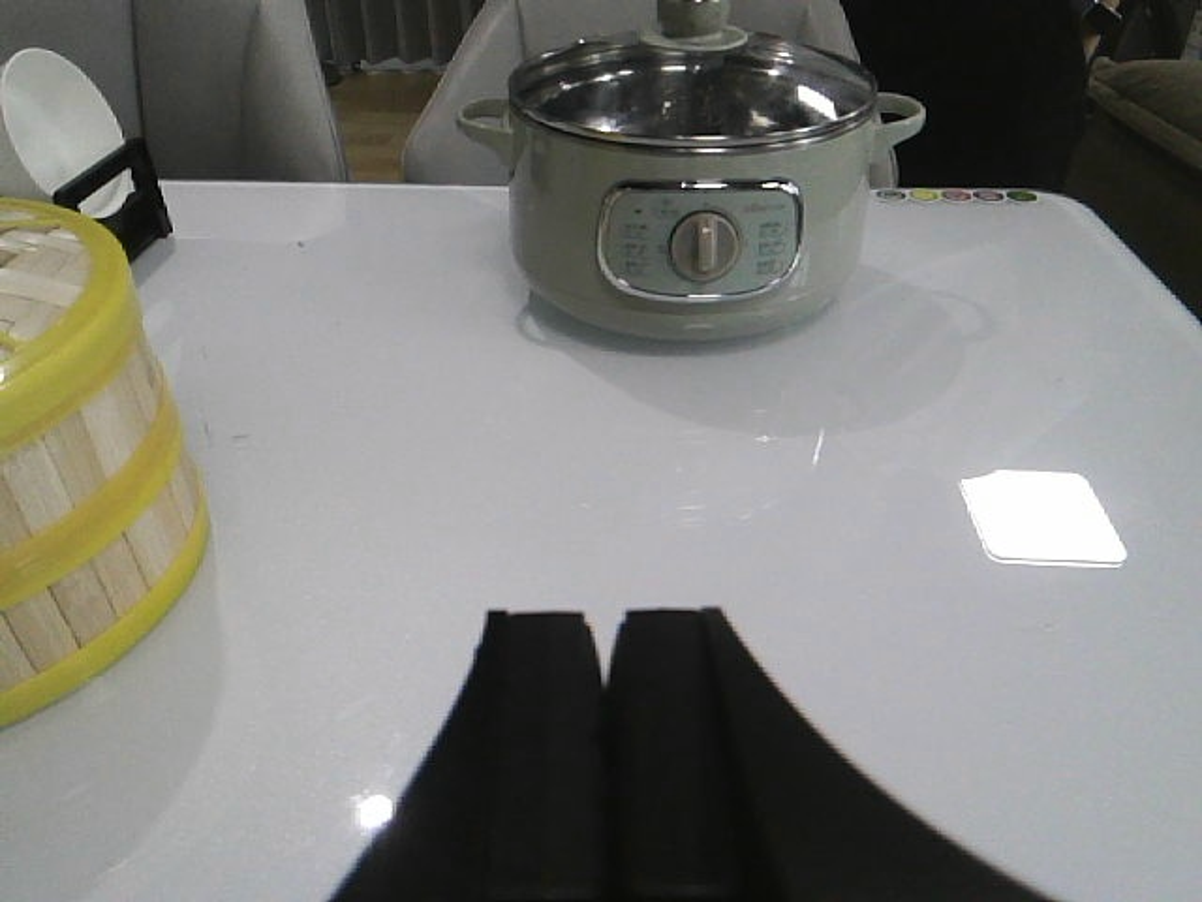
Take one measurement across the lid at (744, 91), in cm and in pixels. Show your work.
Physical span ≈ 23.3 cm
Endpoints: (509, 91), (876, 91)
Apparent span = 876 - 509 = 367 px
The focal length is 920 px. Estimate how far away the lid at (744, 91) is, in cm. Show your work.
Distance = focal length × physical span / apparent span = 920 × 23.3 / 367 = 58.4 cm
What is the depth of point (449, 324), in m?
0.641
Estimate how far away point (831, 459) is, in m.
0.510
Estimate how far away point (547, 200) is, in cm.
57.3
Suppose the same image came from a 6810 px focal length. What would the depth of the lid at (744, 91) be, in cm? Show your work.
Distance = focal length × physical span / apparent span = 6810 × 23.3 / 367 = 432.4 cm
